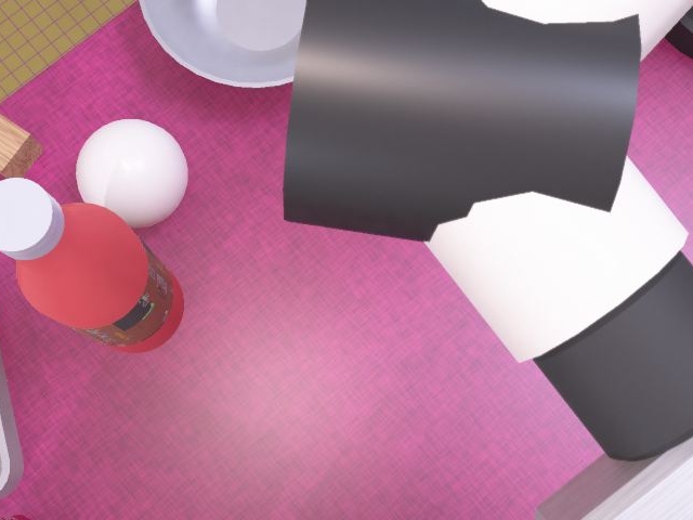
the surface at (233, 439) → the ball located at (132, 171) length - 17.3 cm
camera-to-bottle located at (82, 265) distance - 43.1 cm
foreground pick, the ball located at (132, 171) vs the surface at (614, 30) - The surface at (614, 30)
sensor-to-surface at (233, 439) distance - 58.9 cm
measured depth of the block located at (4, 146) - 59.6 cm
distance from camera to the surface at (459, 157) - 24.7 cm
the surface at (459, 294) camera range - 60.8 cm
